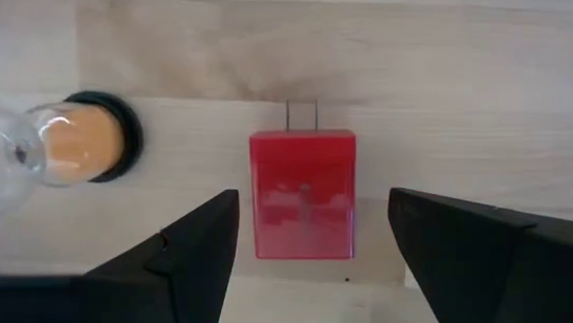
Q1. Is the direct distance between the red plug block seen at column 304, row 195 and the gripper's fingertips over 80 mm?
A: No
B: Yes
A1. A: No

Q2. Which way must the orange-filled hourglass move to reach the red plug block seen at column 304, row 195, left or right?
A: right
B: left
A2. A: right

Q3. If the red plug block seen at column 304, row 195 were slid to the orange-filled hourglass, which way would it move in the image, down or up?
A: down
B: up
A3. B: up

